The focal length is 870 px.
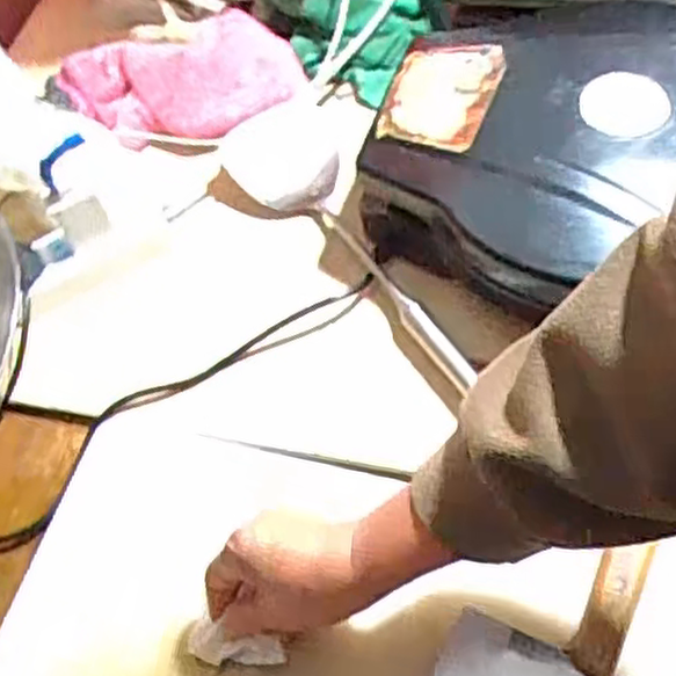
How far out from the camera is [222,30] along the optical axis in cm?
83.7

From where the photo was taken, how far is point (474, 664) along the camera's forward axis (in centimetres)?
53.4

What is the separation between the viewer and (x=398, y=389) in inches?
26.01

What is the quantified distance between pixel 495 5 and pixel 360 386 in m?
0.417

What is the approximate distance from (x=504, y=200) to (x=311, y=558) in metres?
0.285

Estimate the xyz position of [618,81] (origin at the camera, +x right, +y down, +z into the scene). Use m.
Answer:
(0.207, -0.189, 0.649)

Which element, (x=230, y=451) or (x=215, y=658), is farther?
(x=230, y=451)

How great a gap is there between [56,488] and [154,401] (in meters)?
0.102

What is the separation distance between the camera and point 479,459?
41.5 centimetres

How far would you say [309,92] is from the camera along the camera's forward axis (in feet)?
2.690

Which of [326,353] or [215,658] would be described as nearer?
[215,658]

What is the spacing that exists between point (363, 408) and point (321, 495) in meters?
0.073

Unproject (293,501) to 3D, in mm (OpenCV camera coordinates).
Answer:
(-32, 119, 632)

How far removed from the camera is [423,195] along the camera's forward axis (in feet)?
2.126

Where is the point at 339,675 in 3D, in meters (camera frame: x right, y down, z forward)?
(0.001, 0.214, 0.550)

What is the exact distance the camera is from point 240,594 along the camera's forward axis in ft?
1.755

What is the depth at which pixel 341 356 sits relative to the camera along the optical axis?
2.232 feet

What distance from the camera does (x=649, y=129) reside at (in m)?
0.629

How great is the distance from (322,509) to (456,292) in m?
0.196

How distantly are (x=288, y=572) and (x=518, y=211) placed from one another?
0.292 meters

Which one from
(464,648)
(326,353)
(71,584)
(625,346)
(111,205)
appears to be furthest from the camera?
(111,205)

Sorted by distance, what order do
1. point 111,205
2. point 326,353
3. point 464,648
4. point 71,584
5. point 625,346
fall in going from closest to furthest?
point 625,346, point 464,648, point 71,584, point 326,353, point 111,205

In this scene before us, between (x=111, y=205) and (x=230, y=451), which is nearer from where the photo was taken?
(x=230, y=451)
